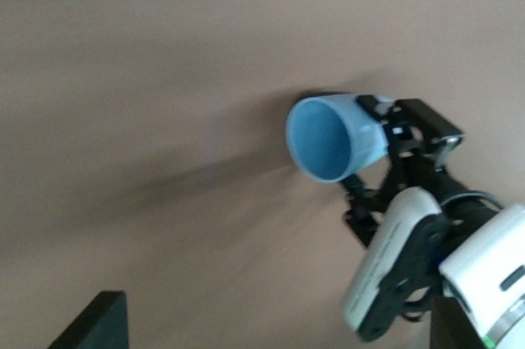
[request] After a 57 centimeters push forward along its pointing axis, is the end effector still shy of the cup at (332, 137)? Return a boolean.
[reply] False
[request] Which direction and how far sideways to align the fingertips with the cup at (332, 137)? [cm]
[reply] It comes to 2.9 centimeters to the right.
